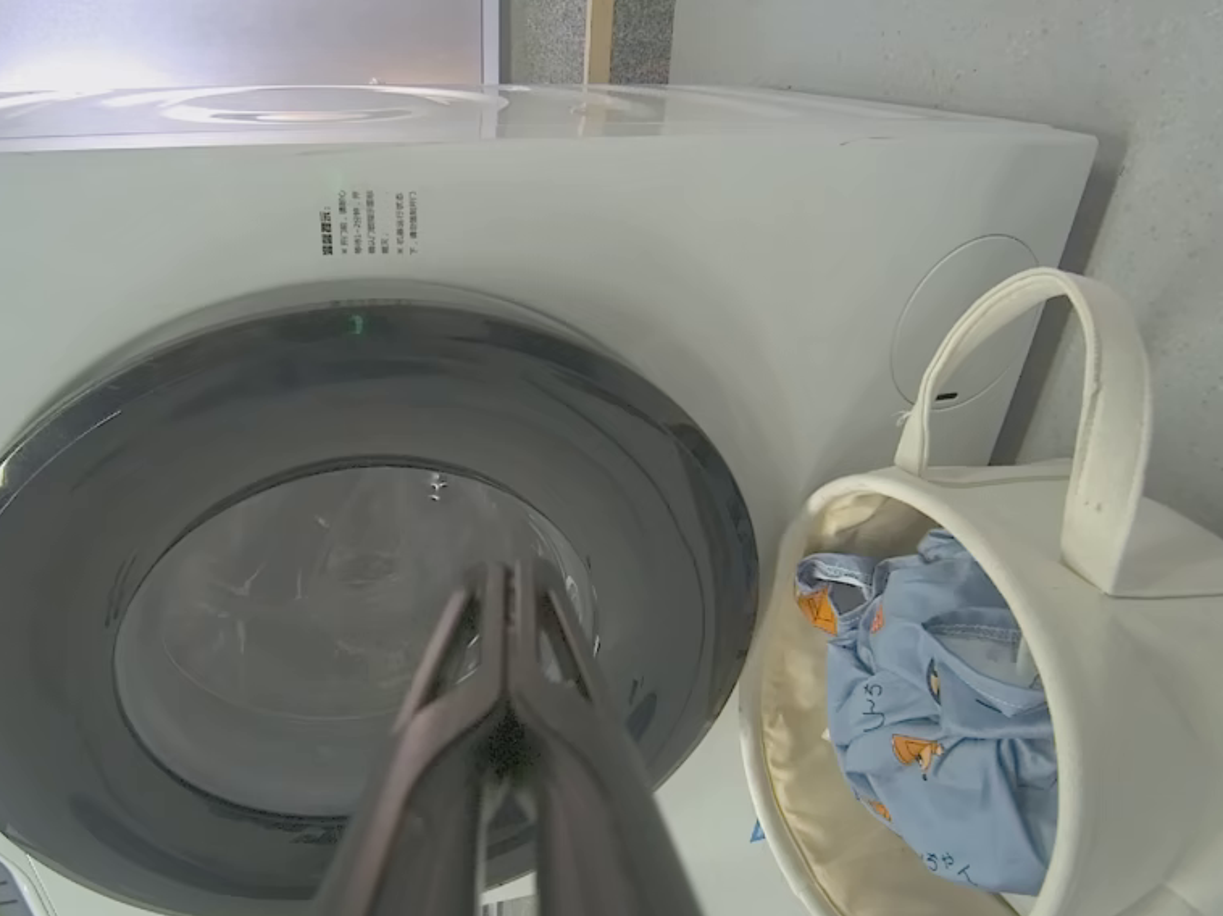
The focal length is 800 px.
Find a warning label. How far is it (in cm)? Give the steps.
Pixel: (375, 216)
Edge pixels: (318, 221), (418, 221)
Apparent size = 418 - 318 = 100 px
Physical size ≈ 4.4 cm
Depth = focal length * physical size / apparent size = 800 * 4.4 / 100 = 35.2 cm
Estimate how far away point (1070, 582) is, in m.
0.32
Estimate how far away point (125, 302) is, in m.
0.35
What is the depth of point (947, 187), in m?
0.41
